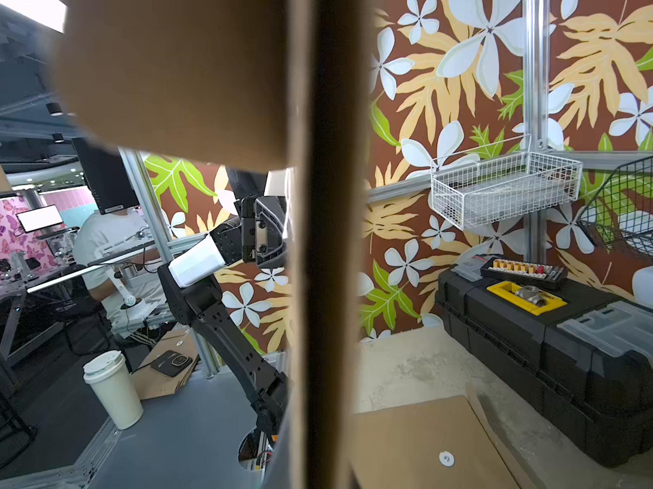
How far away from the viewer does the spot at [476, 232] sit? Measure in inches. Leave out the unit.
Answer: 32.9
Is the spot at [123, 231] at a shallower depth than the spot at [160, 350]? (yes/no)
Answer: No.
For this image, determine the depth of the spot at [484, 360]. Measure in inches. Leave out the unit.
Answer: 26.5
Of the spot at [288, 417] and the spot at [260, 470], which lies nearer to the camera?
Answer: spot at [288, 417]
How far away does the spot at [559, 126] sit from the point where this was shot? Measure in inches. Leave out the unit.
Answer: 27.6
Judging from the image, how far is the spot at [559, 126] from the spot at [160, 350]? Measure in inches. Leave out the unit.
Answer: 54.4
The spot at [484, 360] is how far from the spot at [476, 232]? Measure in inches. Leave out the unit.
Answer: 13.3
